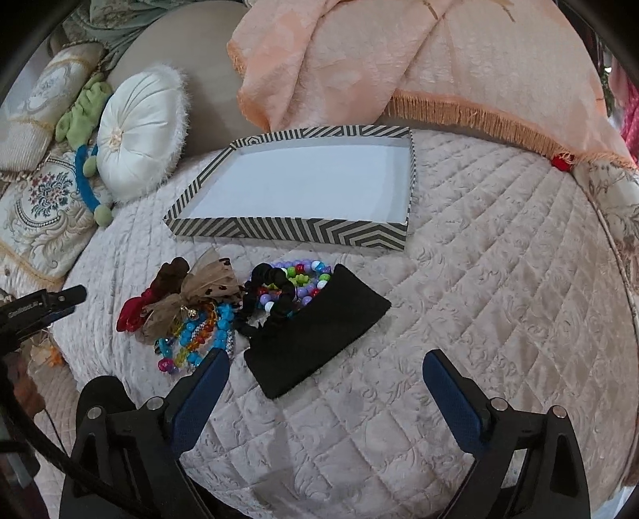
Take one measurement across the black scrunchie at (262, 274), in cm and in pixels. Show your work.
Real size ≈ 5.7 cm
Edges: (255, 337), (278, 268)
Size in pixels = √((278 - 255)² + (337 - 268)²) = 73 px
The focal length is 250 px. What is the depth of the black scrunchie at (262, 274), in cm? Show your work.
Distance = focal length · real size / size in pixels = 250 · 5.7 / 73 = 19.5 cm
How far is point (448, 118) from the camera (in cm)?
32.3
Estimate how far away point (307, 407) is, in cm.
16.4
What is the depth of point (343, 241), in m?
0.24
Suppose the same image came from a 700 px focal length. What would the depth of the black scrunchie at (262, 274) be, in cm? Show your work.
Distance = focal length · real size / size in pixels = 700 · 5.7 / 73 = 54.7 cm
